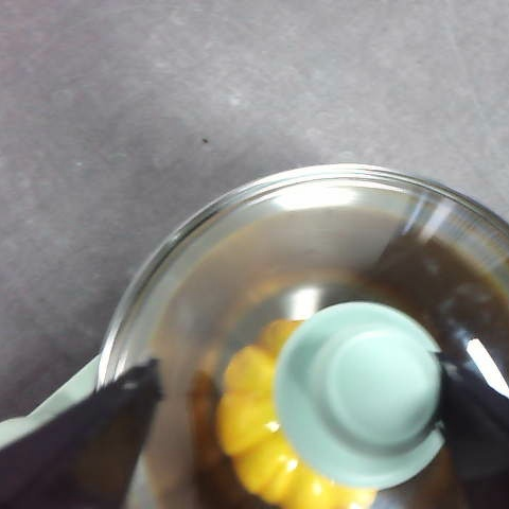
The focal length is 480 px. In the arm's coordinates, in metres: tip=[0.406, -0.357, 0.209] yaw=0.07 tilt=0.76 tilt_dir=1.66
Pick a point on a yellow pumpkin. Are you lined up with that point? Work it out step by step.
Yellow pumpkin: pixel (250, 425)
Going straight down, the gripper lands at: (299, 373)
Offset right in the image ≈ -0.019 m
Offset up in the image ≈ -0.009 m
Image right, in the arm's axes = (cos(yaw), sin(yaw)) = (cos(0.07), sin(0.07)) = (0.998, 0.070)
Image up, in the arm's axes = (-sin(yaw), cos(yaw)) = (-0.070, 0.998)
Move = offset right × image right + offset up × image up = -0.019 × (0.998, 0.070) + (-0.009) × (-0.070, 0.998) = (-0.018, -0.010) m
Goal = tip + move = (0.406, -0.357) + (-0.018, -0.010) = (0.388, -0.367) m
Length of the move = √((-0.018)² + (-0.010)²) = 0.021 m
Lined up (within 0.02 m)? 0.021 ≥ 0.02, so no
